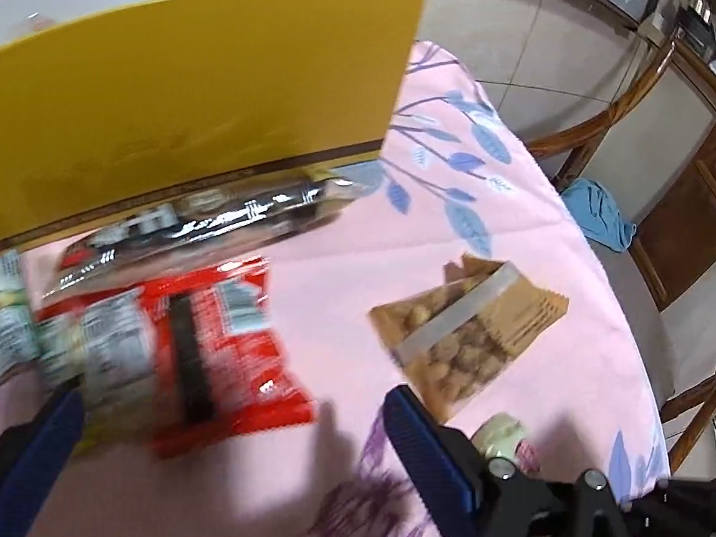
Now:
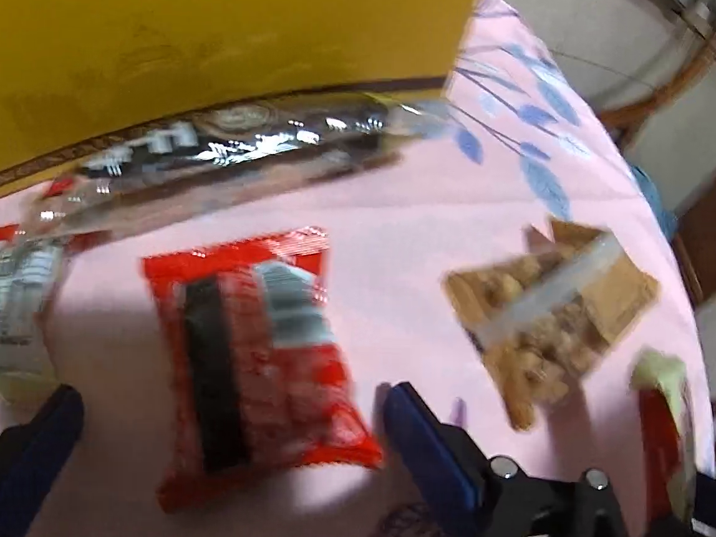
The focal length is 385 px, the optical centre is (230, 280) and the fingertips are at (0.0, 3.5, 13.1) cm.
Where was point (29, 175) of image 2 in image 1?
[39, 237]
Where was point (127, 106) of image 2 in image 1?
[119, 184]
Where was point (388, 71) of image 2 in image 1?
[330, 142]
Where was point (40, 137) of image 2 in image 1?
[48, 209]
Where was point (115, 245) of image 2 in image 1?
[111, 298]
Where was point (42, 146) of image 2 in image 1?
[50, 215]
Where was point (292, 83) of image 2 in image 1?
[249, 161]
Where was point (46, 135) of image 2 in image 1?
[53, 207]
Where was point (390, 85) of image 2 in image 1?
[333, 153]
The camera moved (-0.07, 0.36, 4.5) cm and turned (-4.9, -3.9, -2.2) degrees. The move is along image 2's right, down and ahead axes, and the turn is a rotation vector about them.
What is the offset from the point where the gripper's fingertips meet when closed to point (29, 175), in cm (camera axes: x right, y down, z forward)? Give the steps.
In image 1: (39, 237)
Lens distortion: too large to triangulate
Depth ~ 15.4 cm
Right of the camera ~ -9.2 cm
Down from the camera ~ -4.8 cm
From the fingertips = (right, down, depth) - fingertips = (-9.2, -4.8, 15.4) - (0.0, 3.5, 13.1) = (-9.2, -8.3, 2.3) cm
Between the fingers? no
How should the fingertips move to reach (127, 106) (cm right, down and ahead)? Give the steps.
In image 1: (119, 184)
Lens distortion: too large to triangulate
Depth ~ 13.8 cm
Right of the camera ~ -4.1 cm
Down from the camera ~ -6.9 cm
From the fingertips = (right, down, depth) - fingertips = (-4.1, -6.9, 13.8) - (0.0, 3.5, 13.1) = (-4.1, -10.4, 0.7) cm
Between the fingers? no
